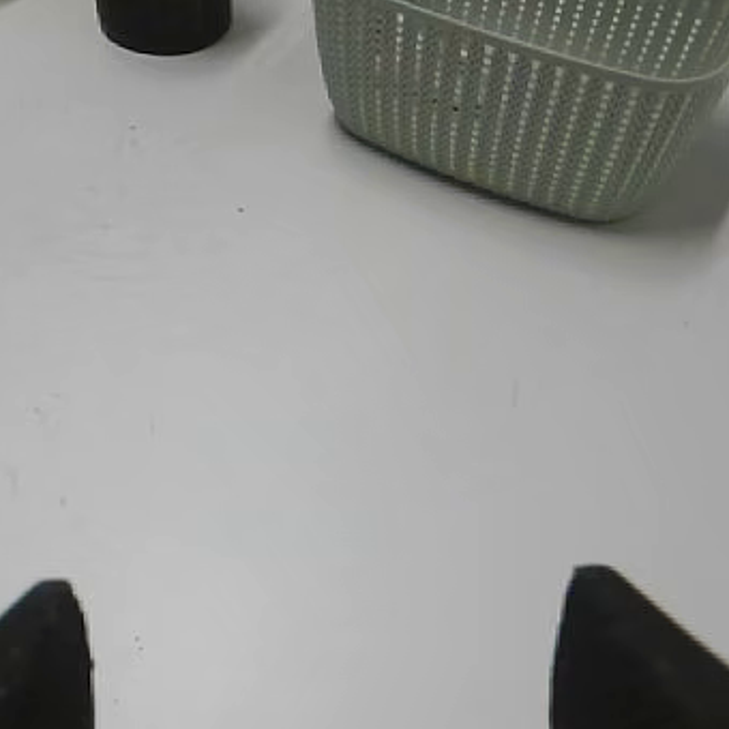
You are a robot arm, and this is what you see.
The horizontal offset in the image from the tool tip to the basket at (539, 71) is 0.098 metres right.
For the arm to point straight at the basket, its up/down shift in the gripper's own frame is 0.028 metres up.
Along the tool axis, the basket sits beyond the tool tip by 0.379 metres.
